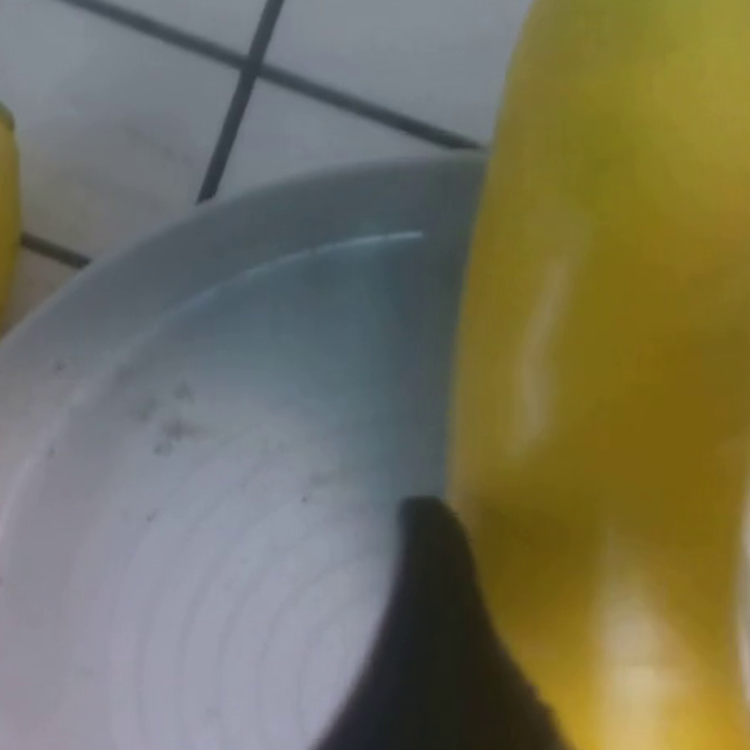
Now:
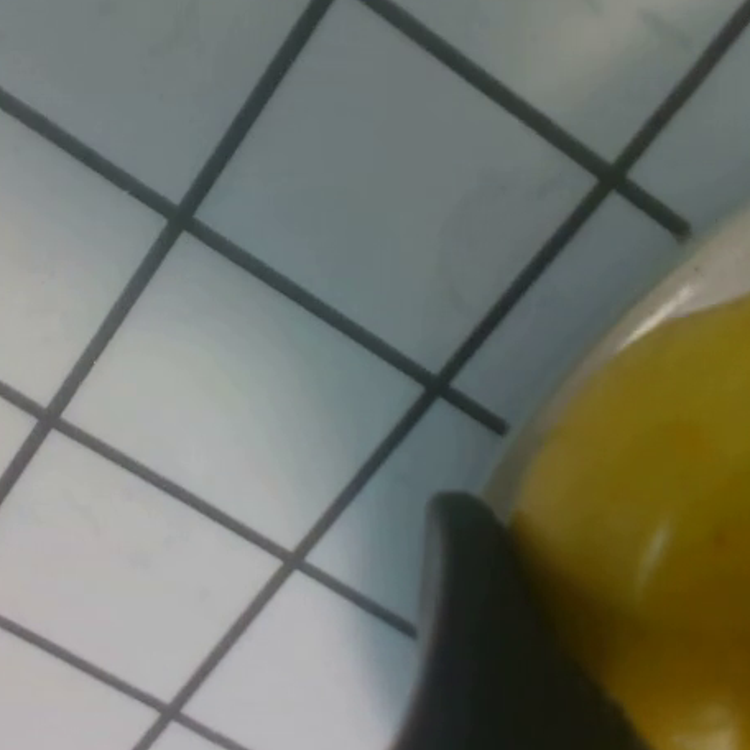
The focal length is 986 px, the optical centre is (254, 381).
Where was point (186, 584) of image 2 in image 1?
out of view
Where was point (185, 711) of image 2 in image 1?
out of view
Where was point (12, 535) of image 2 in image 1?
out of view
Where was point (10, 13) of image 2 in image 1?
out of view
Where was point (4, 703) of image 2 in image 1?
out of view
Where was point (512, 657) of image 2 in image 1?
on the gripper
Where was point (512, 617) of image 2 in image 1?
on the gripper
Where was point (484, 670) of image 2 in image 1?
on the gripper
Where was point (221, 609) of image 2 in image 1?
out of view
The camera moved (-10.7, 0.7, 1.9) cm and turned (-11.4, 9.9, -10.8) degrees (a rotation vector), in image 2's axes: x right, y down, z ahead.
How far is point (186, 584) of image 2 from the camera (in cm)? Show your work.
In image 1: out of view, so can't triangulate
Depth ~ 16.7 cm
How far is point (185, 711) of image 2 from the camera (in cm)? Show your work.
In image 1: out of view, so can't triangulate
Depth ~ 17.8 cm
